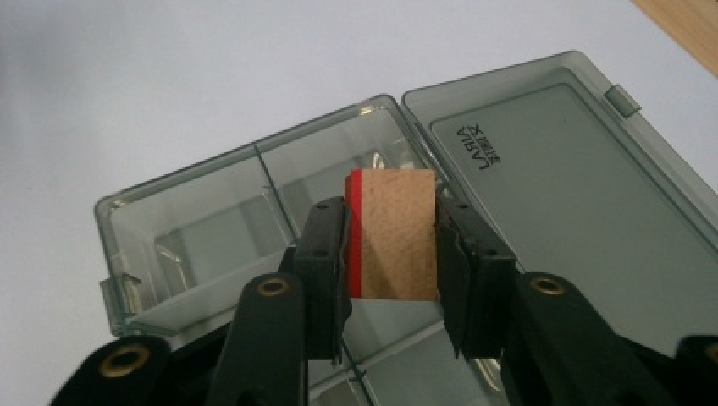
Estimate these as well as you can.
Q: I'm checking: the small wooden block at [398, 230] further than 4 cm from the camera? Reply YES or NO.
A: YES
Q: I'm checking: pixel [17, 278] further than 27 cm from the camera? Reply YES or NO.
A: NO
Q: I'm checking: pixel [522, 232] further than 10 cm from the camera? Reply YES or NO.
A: YES
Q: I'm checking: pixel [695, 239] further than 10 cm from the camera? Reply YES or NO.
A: YES
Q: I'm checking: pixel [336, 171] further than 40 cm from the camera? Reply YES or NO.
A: NO
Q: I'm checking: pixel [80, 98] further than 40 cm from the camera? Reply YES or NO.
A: NO
